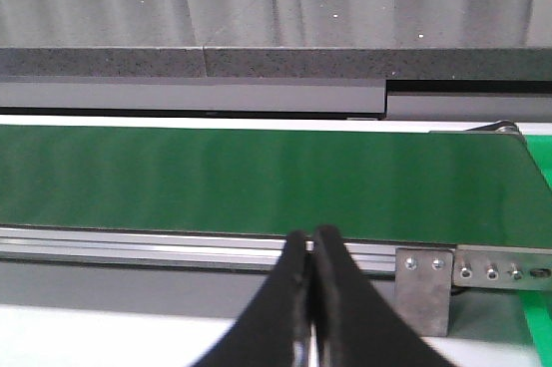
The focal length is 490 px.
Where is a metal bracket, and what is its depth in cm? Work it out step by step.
Location: (423, 268)
Opposite edges: (395, 292), (449, 292)
Apparent span = 449 - 395 = 54 px
True span ≈ 3.2 cm
Depth = focal length · true span / apparent span = 490 · 3.2 / 54 = 29.0 cm
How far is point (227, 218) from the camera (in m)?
0.323
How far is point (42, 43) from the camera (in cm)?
60.9
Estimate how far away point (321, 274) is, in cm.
9.1
